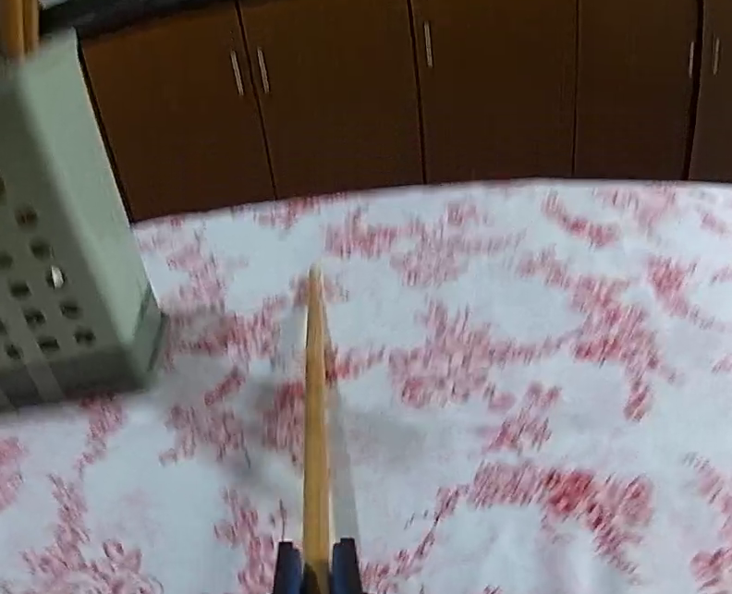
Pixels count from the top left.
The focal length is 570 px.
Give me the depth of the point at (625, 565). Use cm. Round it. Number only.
14

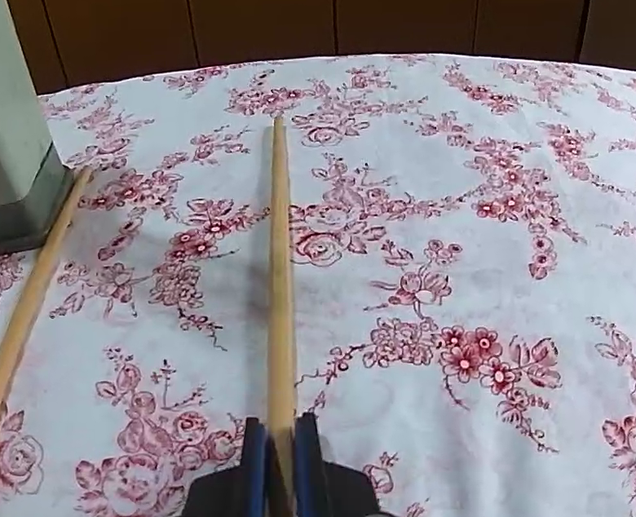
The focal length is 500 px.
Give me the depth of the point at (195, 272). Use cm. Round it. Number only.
18

